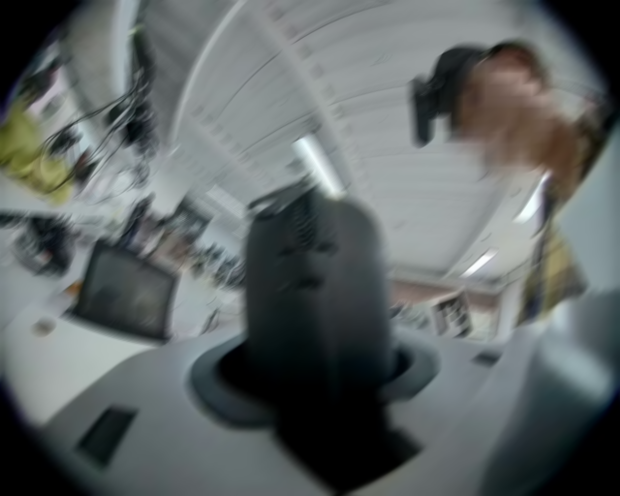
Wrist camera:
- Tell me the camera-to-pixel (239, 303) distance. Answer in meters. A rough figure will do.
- ~3.2 metres
